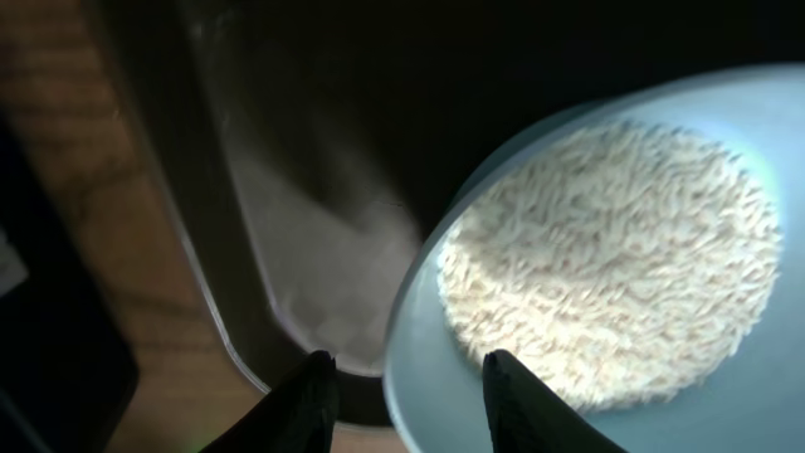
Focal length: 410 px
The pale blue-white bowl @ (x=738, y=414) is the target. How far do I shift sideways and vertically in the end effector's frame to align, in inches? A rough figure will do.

The gripper should go 4in right and 1in down.

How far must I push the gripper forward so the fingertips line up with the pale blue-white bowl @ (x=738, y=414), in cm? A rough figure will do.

Around 1cm forward.

